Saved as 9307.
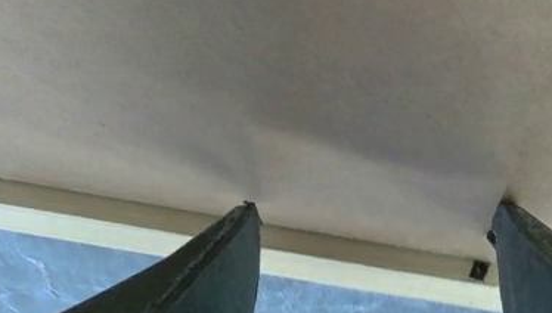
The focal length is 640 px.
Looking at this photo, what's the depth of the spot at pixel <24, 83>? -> 14.1 cm
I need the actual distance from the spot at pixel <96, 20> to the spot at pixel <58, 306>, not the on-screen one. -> 18.6 cm
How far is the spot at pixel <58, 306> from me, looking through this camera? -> 27.7 cm
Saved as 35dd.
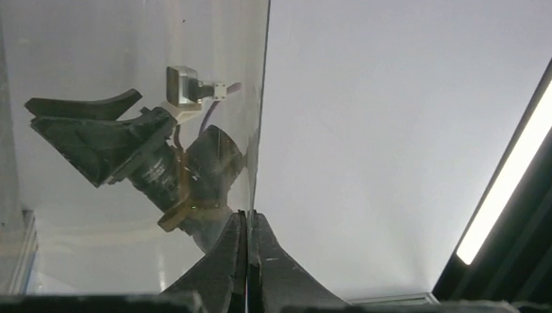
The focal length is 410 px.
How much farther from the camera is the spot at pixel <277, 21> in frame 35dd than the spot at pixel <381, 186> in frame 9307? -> 47.3 cm
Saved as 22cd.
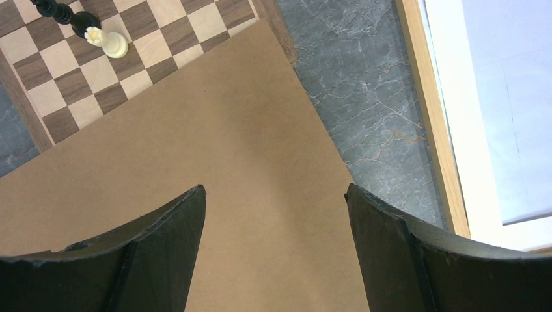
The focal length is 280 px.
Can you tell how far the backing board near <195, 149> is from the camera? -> 29.5 cm
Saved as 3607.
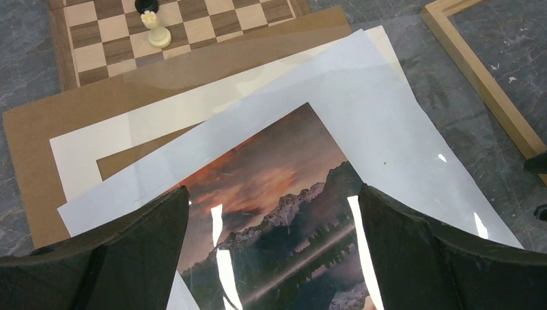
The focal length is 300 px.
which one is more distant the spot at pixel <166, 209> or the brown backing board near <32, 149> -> the brown backing board near <32, 149>
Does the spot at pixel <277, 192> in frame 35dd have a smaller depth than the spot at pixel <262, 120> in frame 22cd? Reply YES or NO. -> NO
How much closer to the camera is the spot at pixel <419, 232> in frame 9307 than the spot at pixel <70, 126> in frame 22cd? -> 13.7 cm
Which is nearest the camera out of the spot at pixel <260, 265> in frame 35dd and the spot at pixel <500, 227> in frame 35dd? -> the spot at pixel <260, 265> in frame 35dd
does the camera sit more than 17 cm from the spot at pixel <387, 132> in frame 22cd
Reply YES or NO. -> YES
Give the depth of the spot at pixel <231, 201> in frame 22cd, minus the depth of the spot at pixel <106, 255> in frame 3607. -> 22.7 cm
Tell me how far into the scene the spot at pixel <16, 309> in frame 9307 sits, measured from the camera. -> 28.9 cm
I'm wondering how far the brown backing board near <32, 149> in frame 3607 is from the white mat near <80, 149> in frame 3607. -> 4.7 cm
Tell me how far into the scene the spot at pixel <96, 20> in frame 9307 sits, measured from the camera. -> 12.1 cm
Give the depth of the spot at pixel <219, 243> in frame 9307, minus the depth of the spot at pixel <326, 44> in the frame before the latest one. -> -18.6 cm
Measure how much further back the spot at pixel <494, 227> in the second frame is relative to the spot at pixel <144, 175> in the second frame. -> 175.7 cm
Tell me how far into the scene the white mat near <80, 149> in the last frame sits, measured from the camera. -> 30.1 cm
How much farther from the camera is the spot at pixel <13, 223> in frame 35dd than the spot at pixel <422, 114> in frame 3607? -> 19.6 cm
